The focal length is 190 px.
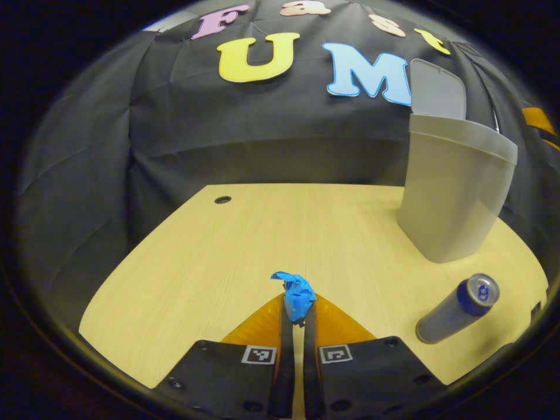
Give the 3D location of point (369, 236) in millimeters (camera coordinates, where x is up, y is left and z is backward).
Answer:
(-68, -202, -384)

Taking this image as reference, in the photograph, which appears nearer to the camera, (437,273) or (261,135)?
(437,273)

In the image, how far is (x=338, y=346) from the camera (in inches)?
2.42

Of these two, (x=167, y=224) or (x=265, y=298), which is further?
(x=167, y=224)

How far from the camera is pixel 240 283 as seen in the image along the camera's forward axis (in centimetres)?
28.0

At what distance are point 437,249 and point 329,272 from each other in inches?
8.92

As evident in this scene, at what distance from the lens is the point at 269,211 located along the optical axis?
514mm

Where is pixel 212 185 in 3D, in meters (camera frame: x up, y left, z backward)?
(0.118, 0.283, -0.741)

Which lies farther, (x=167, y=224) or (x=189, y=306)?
(x=167, y=224)

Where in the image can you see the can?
(457, 309)

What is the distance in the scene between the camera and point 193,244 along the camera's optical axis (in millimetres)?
379

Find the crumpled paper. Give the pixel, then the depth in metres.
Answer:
[296, 293], 0.122 metres

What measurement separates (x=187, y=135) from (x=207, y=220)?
17.61 inches

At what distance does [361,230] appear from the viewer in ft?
1.344

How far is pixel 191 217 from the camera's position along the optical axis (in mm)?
502

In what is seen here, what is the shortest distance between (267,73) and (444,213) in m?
0.710

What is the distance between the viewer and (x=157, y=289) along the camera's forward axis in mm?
253

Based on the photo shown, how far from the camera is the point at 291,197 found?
0.596m

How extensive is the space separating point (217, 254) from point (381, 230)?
38.0 cm

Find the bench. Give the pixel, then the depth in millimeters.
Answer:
[198, 262], 325 millimeters
